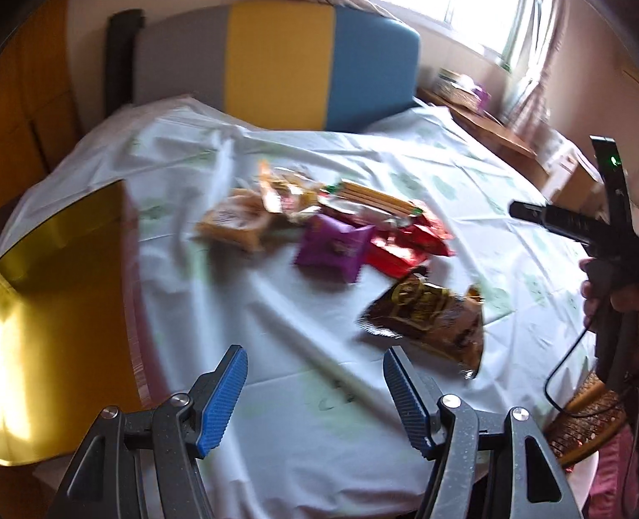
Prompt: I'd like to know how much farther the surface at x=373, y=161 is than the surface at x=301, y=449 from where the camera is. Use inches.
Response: 10.6

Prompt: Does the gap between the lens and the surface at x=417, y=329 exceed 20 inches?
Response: No.

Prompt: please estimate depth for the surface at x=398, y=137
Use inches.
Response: 32.3

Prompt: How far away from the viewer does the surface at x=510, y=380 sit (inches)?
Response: 7.5

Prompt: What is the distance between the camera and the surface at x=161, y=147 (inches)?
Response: 14.3

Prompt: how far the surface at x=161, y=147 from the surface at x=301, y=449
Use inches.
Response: 18.9

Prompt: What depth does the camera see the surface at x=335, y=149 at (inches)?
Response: 16.2

